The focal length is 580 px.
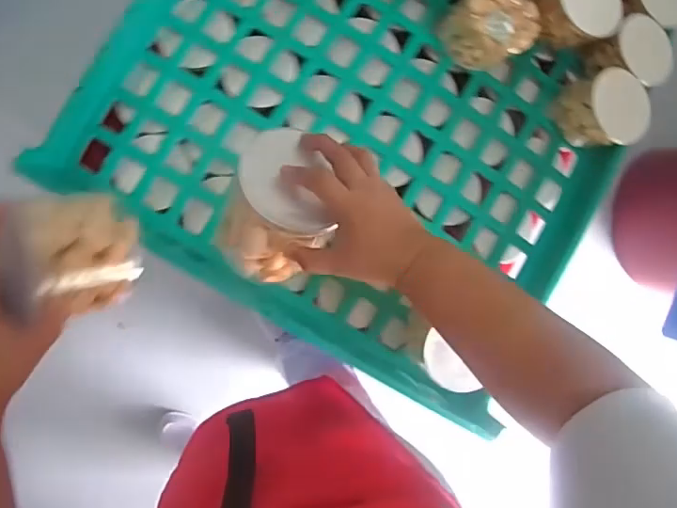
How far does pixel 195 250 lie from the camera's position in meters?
0.701

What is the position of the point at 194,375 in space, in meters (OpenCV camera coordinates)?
(-0.284, 0.241, 1.097)

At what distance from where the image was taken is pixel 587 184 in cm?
77.0

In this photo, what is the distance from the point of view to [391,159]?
766mm

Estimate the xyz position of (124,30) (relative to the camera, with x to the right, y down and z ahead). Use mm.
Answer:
(-255, -272, 627)

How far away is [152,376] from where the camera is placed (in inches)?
43.77

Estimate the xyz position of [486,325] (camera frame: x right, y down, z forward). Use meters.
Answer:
(0.112, 0.054, 0.423)

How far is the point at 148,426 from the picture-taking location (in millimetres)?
1139

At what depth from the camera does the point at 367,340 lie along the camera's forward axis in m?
0.758

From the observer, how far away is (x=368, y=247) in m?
0.450

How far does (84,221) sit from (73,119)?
0.942 feet

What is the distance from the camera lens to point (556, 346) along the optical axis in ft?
1.310

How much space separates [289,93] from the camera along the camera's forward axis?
726 millimetres
